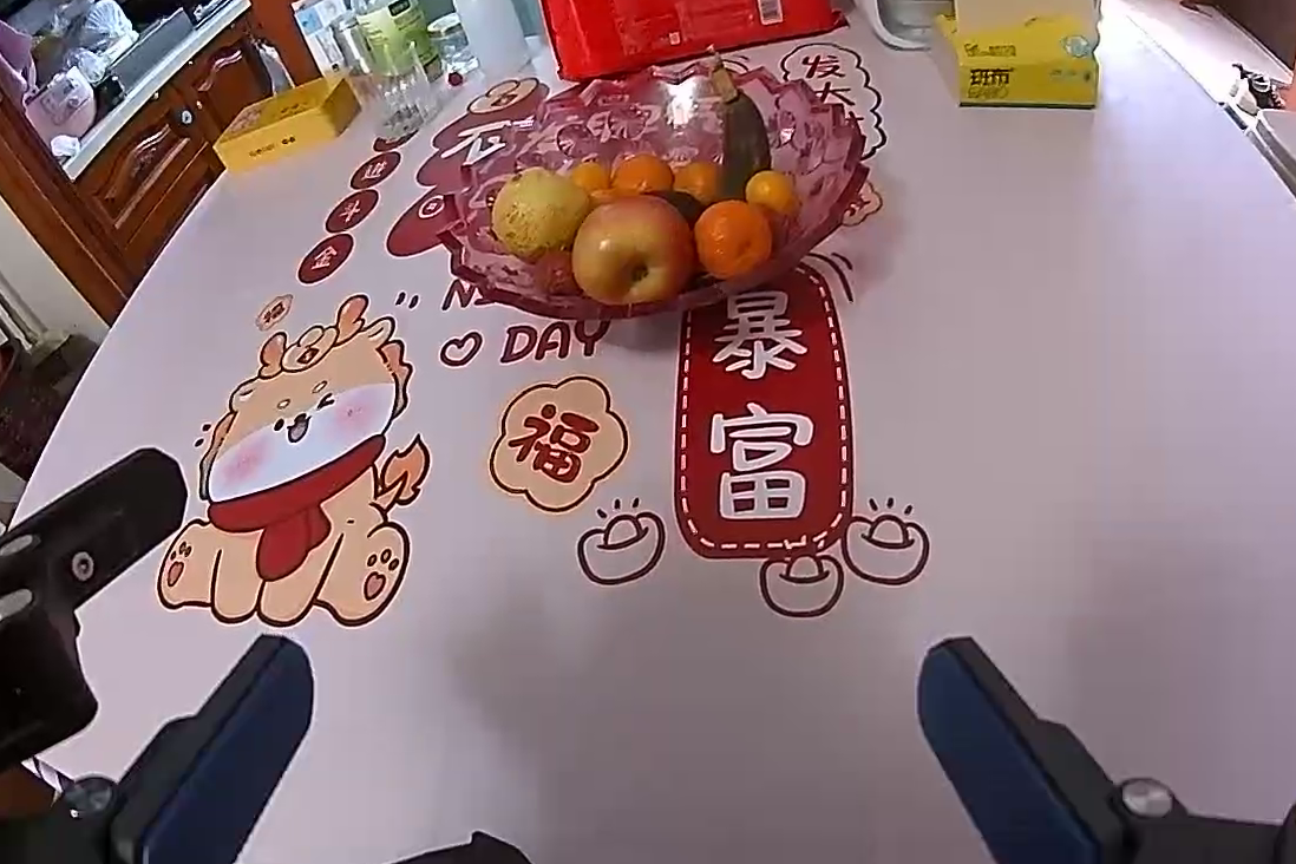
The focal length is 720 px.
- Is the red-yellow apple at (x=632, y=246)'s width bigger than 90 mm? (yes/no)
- no
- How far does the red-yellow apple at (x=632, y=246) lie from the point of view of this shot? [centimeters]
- 36.8 cm or so.
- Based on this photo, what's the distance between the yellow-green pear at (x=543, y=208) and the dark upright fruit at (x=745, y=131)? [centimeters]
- Roughly 14.8 cm in a straight line.
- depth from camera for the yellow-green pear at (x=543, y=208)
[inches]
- Around 16.2 in.
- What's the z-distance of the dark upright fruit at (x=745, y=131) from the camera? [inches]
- About 17.4 in.
